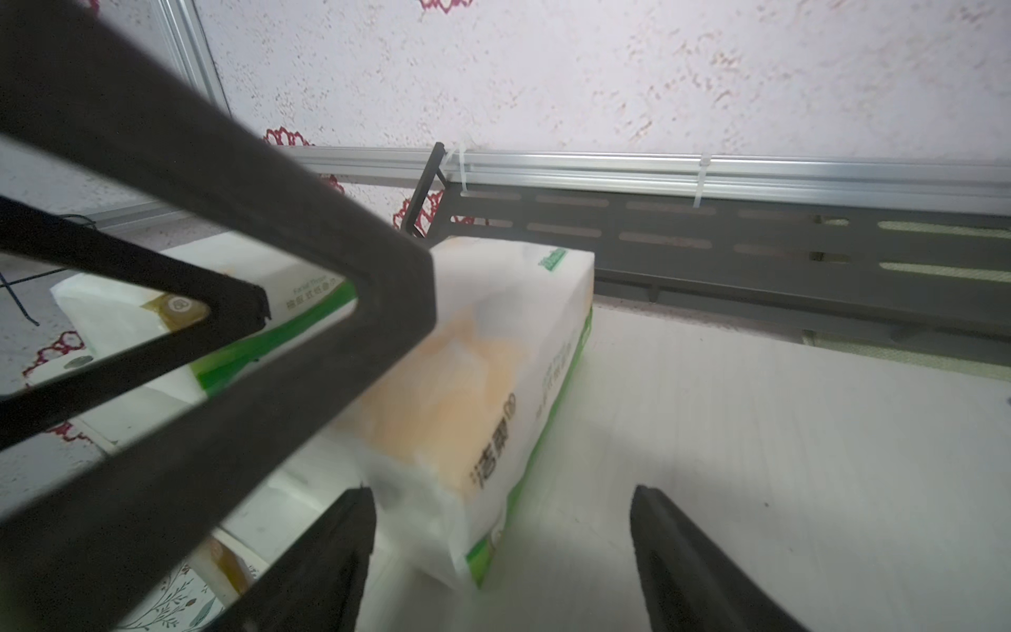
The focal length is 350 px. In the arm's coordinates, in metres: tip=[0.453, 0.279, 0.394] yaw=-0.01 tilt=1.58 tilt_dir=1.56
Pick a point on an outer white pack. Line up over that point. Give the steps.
Outer white pack: pixel (121, 314)
Where the gripper would land: (503, 511)
Offset right in the image ≈ -0.168 m
Offset up in the image ≈ 0.074 m
Image right, in the arm's axes = (cos(yaw), sin(yaw)) = (cos(-0.01), sin(-0.01)) = (1.000, -0.010)
Image up, in the arm's axes = (-sin(yaw), cos(yaw)) = (0.010, 1.000)
Move = offset right × image right + offset up × image up = -0.168 × (1.000, -0.010) + 0.074 × (0.010, 1.000) = (-0.167, 0.076) m
Goal = tip + move = (0.453, 0.279) + (-0.167, 0.076) = (0.286, 0.355) m
Length of the move = √((-0.167)² + 0.076²) = 0.183 m
Already lined up (within 0.02 m)? 0.183 ≥ 0.02, so no
